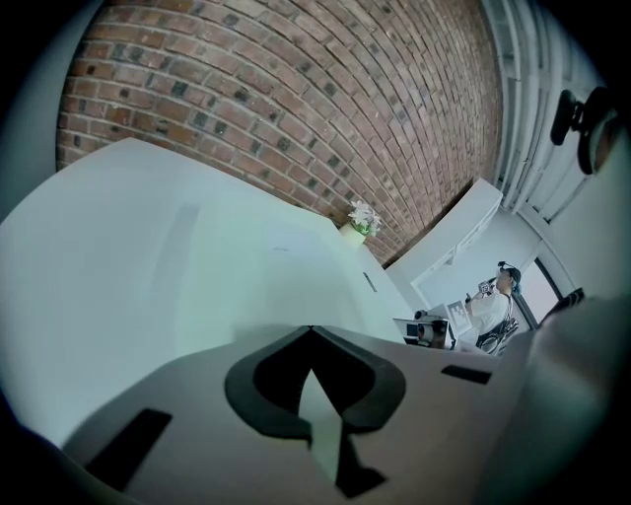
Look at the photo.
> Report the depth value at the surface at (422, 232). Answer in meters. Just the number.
1.189
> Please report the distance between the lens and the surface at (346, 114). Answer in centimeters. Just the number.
39.2
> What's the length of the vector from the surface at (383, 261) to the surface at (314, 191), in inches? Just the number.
41.8
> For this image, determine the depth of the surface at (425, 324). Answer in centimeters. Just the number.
18.9
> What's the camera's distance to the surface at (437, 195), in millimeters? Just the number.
889
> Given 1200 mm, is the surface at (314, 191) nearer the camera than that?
Yes.
